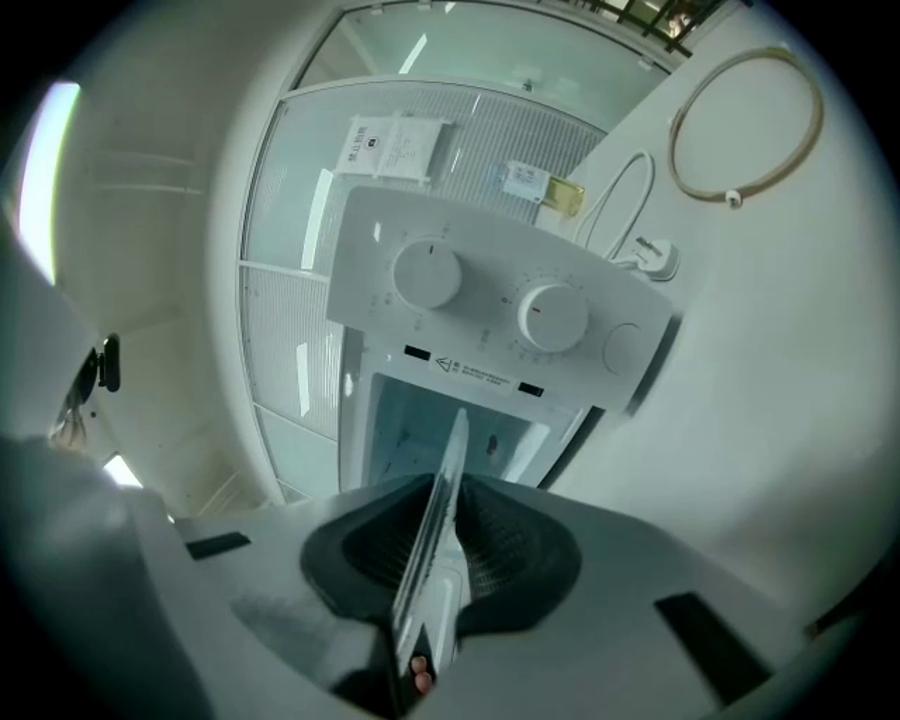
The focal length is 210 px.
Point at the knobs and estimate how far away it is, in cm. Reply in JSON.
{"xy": [426, 277], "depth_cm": 11.5}
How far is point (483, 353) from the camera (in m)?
0.141
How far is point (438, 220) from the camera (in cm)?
11.2
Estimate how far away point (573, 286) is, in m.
0.115
